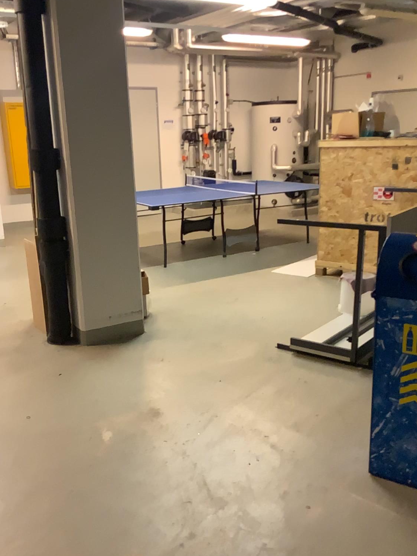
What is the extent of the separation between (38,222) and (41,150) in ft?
1.69

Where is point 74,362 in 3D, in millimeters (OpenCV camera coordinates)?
(-909, 572, 3999)

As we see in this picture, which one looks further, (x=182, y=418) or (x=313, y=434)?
(x=182, y=418)

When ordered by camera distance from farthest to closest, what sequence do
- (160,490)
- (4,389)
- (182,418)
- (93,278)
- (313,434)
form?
(93,278), (4,389), (182,418), (313,434), (160,490)

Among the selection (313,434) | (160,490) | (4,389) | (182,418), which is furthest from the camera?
(4,389)

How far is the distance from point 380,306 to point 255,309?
2503mm

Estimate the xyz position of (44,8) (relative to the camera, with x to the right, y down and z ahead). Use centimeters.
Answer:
(-108, -176, 388)

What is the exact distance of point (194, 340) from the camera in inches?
171

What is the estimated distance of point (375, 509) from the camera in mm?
2399

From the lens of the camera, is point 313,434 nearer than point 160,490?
No

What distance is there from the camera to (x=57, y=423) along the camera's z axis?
10.4 feet

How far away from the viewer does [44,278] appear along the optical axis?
4.32 meters

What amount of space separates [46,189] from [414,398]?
2837mm

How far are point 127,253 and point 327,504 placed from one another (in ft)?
8.25

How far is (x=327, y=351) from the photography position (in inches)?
156

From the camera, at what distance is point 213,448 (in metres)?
2.90

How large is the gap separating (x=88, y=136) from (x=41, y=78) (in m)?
0.50

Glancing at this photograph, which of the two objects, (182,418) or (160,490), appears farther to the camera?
(182,418)

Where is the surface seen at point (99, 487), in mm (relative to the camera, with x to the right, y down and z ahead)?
(-482, 928, 2605)

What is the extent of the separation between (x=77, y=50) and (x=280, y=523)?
3180 millimetres

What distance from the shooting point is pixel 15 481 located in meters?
2.67

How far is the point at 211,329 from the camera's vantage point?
4.55m

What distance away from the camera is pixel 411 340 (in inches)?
95.4
